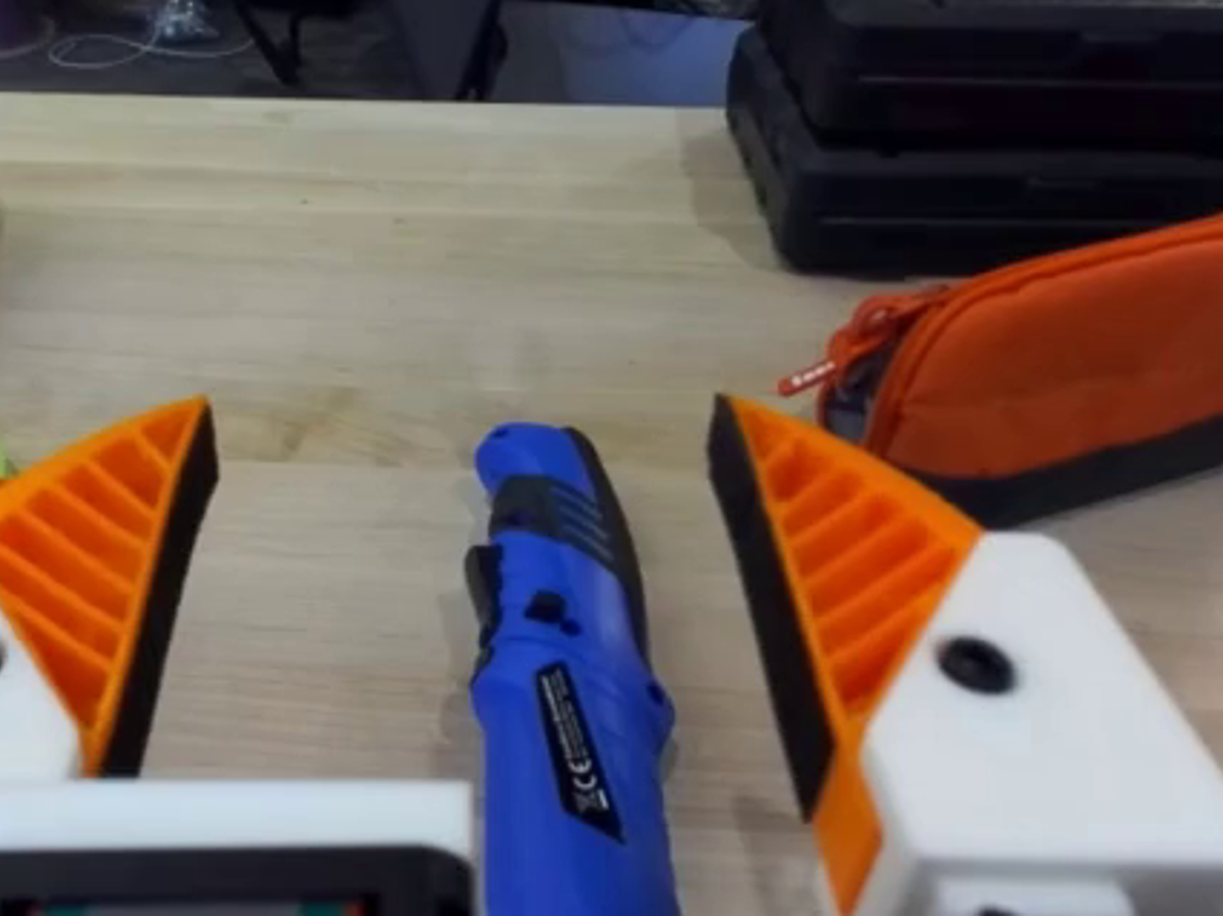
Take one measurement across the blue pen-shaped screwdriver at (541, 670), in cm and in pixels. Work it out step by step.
Actual size ≈ 5.0 cm
Endpoints: (473, 674), (651, 666)
Apparent size = √((651 - 473)² + (674 - 666)²) = 178 px
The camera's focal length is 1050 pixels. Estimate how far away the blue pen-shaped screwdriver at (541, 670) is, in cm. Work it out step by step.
Distance = focal length · actual size / apparent size = 1050 · 5.0 / 178 = 29.5 cm
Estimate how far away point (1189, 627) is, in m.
0.34
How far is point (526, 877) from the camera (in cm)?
24.4
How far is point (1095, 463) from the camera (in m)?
0.37
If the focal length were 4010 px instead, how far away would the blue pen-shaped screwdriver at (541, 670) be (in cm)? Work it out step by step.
Distance = focal length · actual size / apparent size = 4010 · 5.0 / 178 = 112.6 cm
